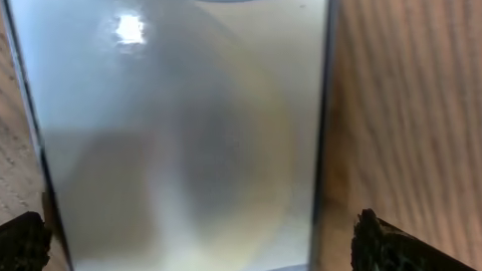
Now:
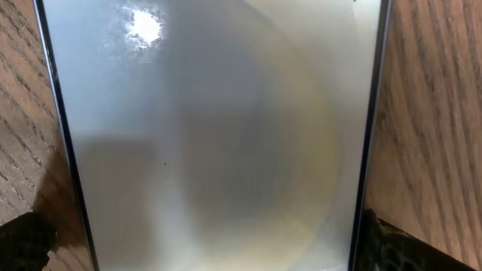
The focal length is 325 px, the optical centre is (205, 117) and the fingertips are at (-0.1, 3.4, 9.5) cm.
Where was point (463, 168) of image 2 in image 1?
[412, 161]
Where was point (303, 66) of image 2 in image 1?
[259, 68]
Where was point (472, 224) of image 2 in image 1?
[423, 213]
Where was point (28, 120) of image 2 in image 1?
[0, 121]
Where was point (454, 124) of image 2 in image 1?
[402, 120]
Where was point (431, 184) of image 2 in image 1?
[384, 177]
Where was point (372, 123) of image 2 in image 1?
[325, 120]
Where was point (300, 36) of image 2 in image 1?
[254, 40]
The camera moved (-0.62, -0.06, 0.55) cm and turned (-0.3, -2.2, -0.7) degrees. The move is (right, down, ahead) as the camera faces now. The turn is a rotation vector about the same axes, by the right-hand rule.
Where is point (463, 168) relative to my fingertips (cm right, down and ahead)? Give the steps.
Same point in image 1: (412, 161)
Lens distortion: small
With the camera's turn undone = (412, 161) rotated by (0.3, 2.2, 0.7) degrees = (429, 163)
Shift in x = 429 - 463 = -34 px
Pixels from centre = 429 - 205 = 224 px
Depth = (focal length * move right - pixels from centre * move ahead) / shift = (325 * (-0.62) - 224 * 0.55) / (-34) = (-201.5 - 123.2) / (-34) = -324.7 / (-34) = 9.5 cm
Right of the camera = (x - centre x) * depth / focal length = (463 - 205) * 9.5 / 325 = 7.5 cm
Down from the camera = (y - centre y) * depth / focal length = (168 - 117) * 9.5 / 325 = 1.5 cm
Offset = (right, down, depth) - fingertips = (7.5, 1.5, 9.5) - (-0.1, 3.4, 9.5) = (7.6, -1.9, 0.0) cm
Between the fingers? no
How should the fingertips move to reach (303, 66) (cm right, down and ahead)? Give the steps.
Same point in image 1: (259, 68)
Lens distortion: small
With the camera's turn undone = (259, 68) rotated by (0.3, 2.2, 0.7) degrees = (273, 67)
Shift in x = 273 - 303 = -30 px
Pixels from centre = 273 - 205 = 68 px
Depth = (focal length * move right - pixels from centre * move ahead) / shift = (325 * (-0.62) - 68 * 0.55) / (-30) = (-201.5 - 37.4) / (-30) = -238.9 / (-30) = 8.0 cm
Right of the camera = (x - centre x) * depth / focal length = (303 - 205) * 8.0 / 325 = 2.4 cm
Down from the camera = (y - centre y) * depth / focal length = (66 - 117) * 8.0 / 325 = -1.3 cm
Offset = (right, down, depth) - fingertips = (2.4, -1.3, 8.0) - (-0.1, 3.4, 9.5) = (2.5, -4.7, -1.5) cm
Between the fingers? no
